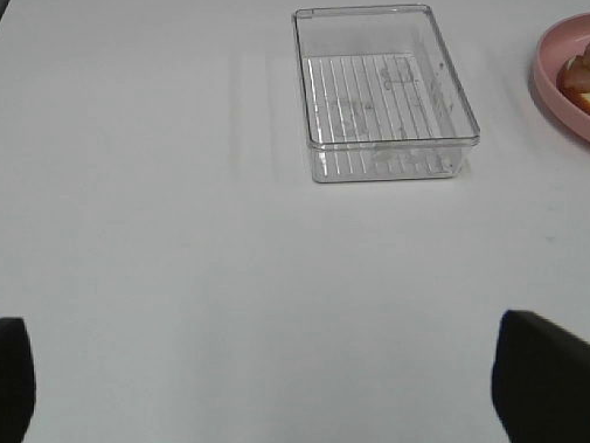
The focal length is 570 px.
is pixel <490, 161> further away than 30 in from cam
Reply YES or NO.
NO
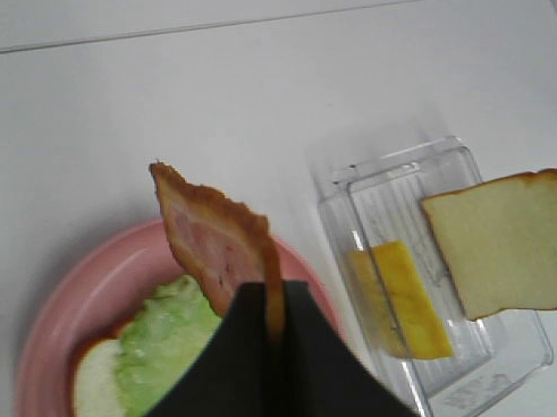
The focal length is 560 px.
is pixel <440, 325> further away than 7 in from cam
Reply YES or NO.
YES
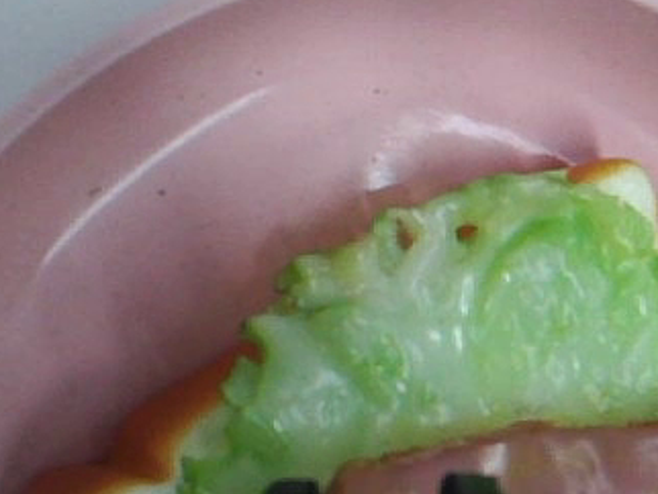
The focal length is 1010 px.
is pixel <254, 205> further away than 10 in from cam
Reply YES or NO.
NO
